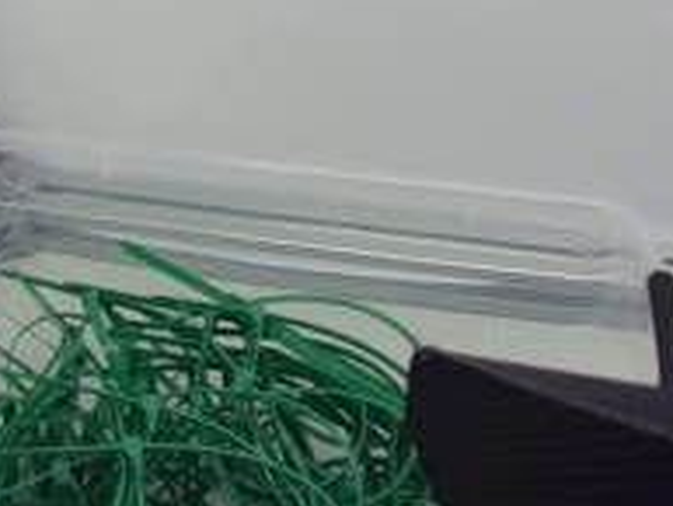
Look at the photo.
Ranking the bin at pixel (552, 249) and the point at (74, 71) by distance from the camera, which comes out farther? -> The point at (74, 71).
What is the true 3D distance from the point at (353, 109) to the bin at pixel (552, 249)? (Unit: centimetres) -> 19.7 centimetres.
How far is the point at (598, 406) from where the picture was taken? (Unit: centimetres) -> 7.6 centimetres.
